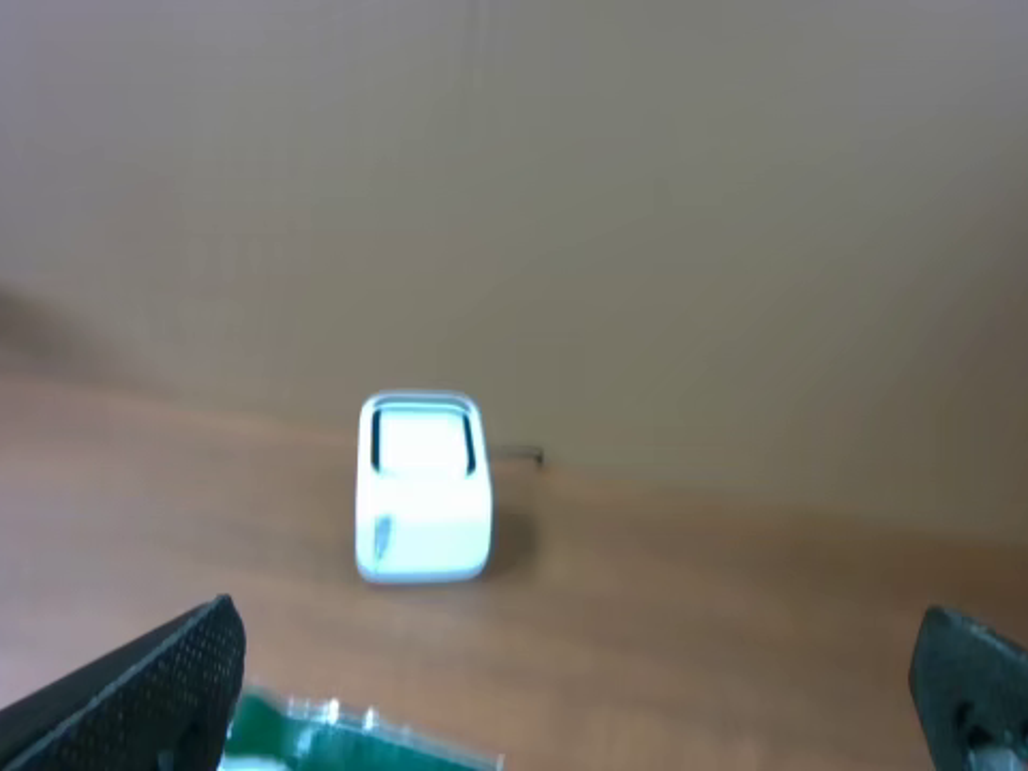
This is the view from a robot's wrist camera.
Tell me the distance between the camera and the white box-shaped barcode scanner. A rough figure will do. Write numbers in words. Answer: forty-six centimetres
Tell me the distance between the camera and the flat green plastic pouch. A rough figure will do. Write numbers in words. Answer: thirty-three centimetres
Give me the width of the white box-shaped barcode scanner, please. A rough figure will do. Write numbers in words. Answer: nine centimetres
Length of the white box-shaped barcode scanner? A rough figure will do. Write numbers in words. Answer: fourteen centimetres
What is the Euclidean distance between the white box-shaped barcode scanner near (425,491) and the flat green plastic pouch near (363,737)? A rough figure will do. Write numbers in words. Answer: sixteen centimetres
